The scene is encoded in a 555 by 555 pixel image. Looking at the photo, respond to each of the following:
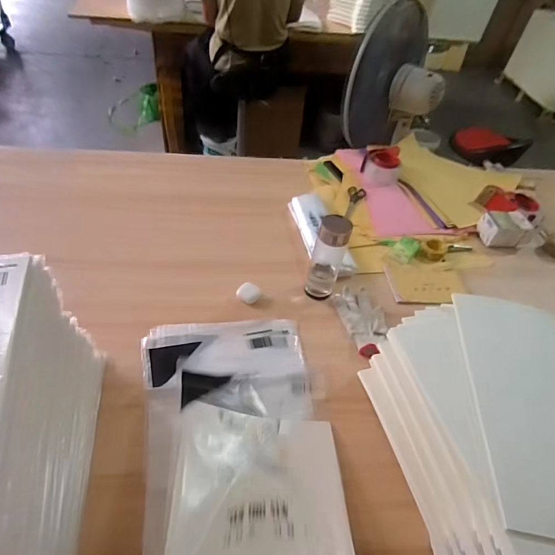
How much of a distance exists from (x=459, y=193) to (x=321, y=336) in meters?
0.74

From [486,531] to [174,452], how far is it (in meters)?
0.41

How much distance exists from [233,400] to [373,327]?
350mm

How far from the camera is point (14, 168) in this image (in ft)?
4.12

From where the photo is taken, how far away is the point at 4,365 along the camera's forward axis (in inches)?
15.05

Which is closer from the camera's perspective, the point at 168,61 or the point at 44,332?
the point at 44,332

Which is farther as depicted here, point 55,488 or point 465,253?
point 465,253

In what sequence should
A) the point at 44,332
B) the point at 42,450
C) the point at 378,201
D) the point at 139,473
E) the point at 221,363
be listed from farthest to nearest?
1. the point at 378,201
2. the point at 221,363
3. the point at 139,473
4. the point at 44,332
5. the point at 42,450

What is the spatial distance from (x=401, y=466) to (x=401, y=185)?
828mm

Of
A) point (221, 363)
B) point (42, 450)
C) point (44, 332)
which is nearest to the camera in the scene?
point (42, 450)

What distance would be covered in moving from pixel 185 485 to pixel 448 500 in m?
0.36

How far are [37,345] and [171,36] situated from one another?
231.2cm

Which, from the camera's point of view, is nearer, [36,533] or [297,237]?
[36,533]

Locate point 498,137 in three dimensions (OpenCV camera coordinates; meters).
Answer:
(1.069, -0.650, 2.008)

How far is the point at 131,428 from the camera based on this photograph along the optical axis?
0.59 metres

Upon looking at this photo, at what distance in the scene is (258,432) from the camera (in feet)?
1.96

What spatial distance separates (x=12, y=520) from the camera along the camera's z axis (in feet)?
1.05

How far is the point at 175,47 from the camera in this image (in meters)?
2.31

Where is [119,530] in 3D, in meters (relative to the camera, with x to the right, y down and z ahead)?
(-0.231, 0.371, 0.481)

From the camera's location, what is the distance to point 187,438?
53.5cm

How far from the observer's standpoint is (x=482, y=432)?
0.47 meters

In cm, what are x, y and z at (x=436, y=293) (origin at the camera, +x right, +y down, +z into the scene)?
(38.0, 5.0, 92.1)

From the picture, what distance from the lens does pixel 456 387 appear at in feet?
1.70
